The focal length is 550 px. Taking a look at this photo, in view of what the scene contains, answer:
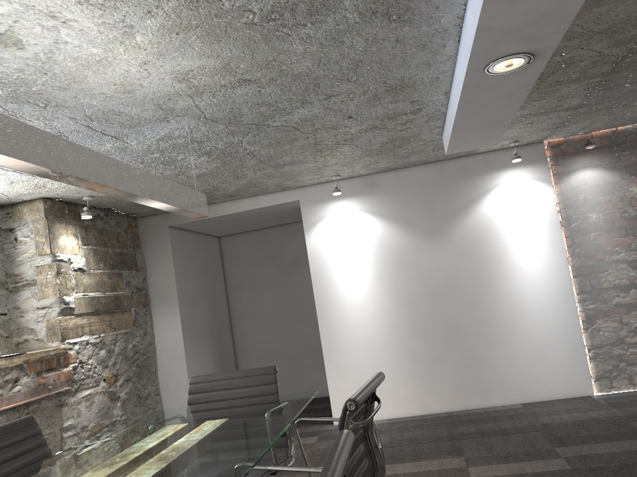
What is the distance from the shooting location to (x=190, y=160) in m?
3.62

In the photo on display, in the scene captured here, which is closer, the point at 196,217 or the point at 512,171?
the point at 196,217

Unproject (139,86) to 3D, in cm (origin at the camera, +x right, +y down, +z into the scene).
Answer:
(-77, -65, 236)

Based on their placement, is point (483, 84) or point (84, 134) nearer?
point (483, 84)

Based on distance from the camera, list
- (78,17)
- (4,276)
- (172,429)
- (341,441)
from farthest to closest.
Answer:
(4,276) → (172,429) → (78,17) → (341,441)

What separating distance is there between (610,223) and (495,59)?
1.75 m

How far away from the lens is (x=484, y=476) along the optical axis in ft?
10.2

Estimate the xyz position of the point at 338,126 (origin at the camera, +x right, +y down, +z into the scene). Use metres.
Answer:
(0.12, -0.69, 3.37)

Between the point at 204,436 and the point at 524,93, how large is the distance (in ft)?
7.35

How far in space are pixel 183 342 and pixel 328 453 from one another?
6.02ft

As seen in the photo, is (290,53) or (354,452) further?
(290,53)

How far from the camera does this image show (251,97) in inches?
105

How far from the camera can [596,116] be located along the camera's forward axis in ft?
11.2

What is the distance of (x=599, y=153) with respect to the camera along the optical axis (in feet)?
11.4

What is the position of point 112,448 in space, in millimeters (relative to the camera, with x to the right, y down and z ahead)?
(-769, 785, 2064)

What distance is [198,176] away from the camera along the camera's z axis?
406cm

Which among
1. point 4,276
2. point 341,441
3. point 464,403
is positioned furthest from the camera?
point 464,403

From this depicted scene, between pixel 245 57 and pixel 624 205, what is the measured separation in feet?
7.77

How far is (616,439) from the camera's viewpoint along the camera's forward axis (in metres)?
3.38

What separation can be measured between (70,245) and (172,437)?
256 centimetres

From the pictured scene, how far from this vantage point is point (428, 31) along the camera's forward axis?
2.27m

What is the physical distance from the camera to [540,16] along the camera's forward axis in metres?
1.97

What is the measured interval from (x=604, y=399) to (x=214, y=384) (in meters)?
3.14
